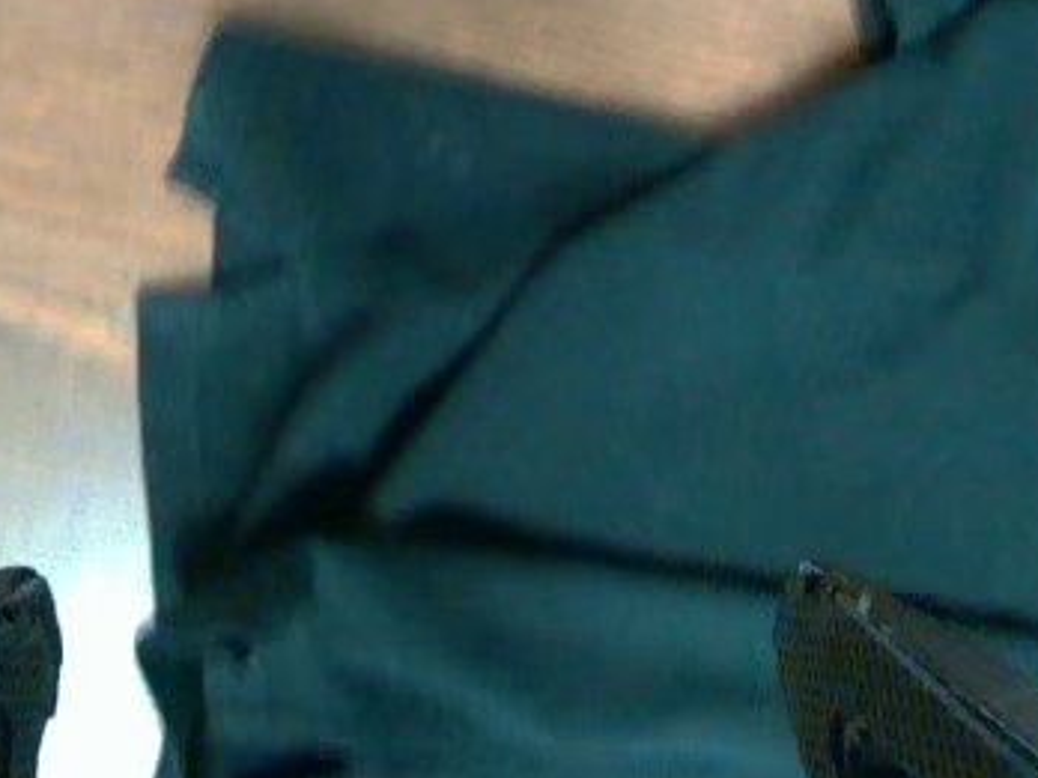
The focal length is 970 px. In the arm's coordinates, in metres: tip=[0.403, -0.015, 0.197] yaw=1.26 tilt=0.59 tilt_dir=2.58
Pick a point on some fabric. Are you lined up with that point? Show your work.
Fabric: at (929, 335)
Going straight down, the gripper lands at: (306, 456)
Offset right in the picture ≈ 0.206 m
Offset up in the picture ≈ 0.040 m
Picture right, in the arm's axes = (cos(yaw), sin(yaw)) = (cos(1.26), sin(1.26)) = (0.306, 0.952)
Picture up, in the arm's axes = (-sin(yaw), cos(yaw)) = (-0.952, 0.306)
Move = offset right * picture right + offset up * picture up = 0.206 * (0.306, 0.952) + 0.040 * (-0.952, 0.306) = (0.025, 0.208) m
Goal = tip + move = (0.403, -0.015) + (0.025, 0.208) = (0.428, 0.193) m
Distance to move = sqrt(0.025^2 + 0.208^2) = 0.209 m
Lined up (within 0.02 m)? 0.209 >= 0.02, so no
